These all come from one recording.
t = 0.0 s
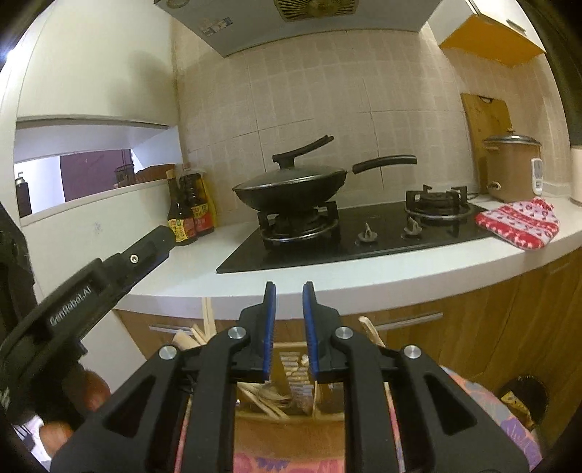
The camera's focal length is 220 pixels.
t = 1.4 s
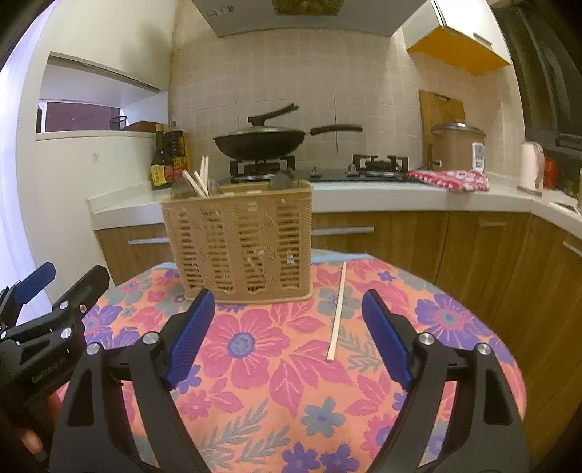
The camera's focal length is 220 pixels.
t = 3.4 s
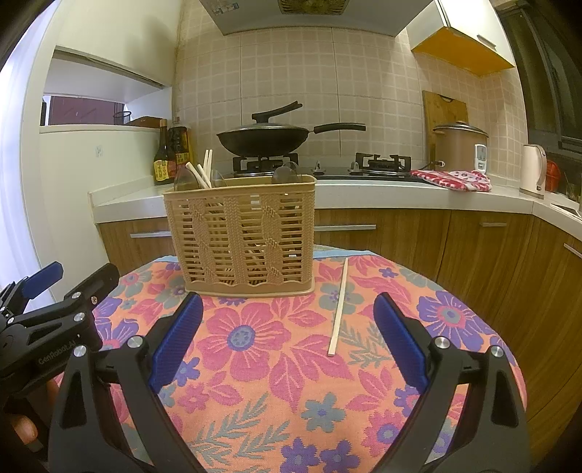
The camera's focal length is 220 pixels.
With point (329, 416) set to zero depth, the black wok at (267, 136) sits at 473 millimetres.
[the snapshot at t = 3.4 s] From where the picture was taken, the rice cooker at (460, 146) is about 645 millimetres away.
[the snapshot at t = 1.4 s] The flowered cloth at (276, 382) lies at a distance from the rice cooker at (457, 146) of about 970 millimetres.
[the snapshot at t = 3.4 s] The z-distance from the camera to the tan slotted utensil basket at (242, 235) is 253 millimetres.
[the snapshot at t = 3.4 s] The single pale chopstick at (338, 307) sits 254 millimetres from the camera.
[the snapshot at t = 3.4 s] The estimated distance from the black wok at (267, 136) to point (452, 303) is 603 millimetres.
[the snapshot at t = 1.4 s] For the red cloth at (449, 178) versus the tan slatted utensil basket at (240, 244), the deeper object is the red cloth.
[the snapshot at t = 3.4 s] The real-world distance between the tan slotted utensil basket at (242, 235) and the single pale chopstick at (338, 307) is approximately 143 millimetres.
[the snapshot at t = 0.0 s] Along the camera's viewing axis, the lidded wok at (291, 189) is 484 millimetres out.
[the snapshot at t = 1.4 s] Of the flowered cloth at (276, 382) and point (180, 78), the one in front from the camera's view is the flowered cloth at (276, 382).
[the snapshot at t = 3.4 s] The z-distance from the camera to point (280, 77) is 846 millimetres.
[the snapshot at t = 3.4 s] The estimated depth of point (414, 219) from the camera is 475 millimetres.
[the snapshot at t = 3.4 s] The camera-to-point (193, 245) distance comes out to 263 millimetres.
